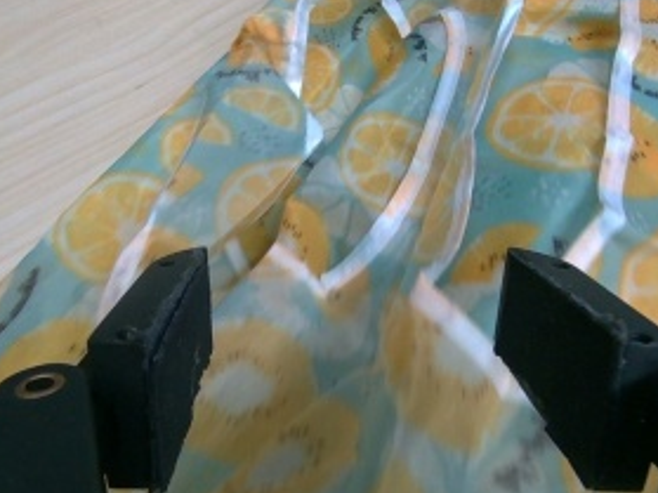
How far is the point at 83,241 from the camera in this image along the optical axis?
197 mm

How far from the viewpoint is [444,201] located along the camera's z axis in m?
0.188

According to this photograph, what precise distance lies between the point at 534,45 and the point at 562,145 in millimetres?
54

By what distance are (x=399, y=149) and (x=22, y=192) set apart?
166 millimetres

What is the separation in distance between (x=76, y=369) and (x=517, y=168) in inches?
6.12

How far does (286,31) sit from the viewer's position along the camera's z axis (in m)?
0.262

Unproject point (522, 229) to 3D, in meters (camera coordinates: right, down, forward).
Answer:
(0.062, -0.005, 0.167)

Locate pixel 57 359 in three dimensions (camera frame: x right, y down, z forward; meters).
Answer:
(-0.095, 0.040, 0.174)

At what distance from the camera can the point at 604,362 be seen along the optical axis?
70 millimetres

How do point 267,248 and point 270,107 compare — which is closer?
point 267,248

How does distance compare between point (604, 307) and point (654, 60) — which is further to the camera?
point (654, 60)

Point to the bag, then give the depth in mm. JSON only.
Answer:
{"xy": [425, 206], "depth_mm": 195}

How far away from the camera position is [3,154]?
22.9 centimetres

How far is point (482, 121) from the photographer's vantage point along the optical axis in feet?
0.641

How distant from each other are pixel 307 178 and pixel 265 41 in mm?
94

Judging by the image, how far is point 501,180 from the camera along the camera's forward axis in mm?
179

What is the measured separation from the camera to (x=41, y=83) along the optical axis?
0.249 m

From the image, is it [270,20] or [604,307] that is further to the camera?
[270,20]
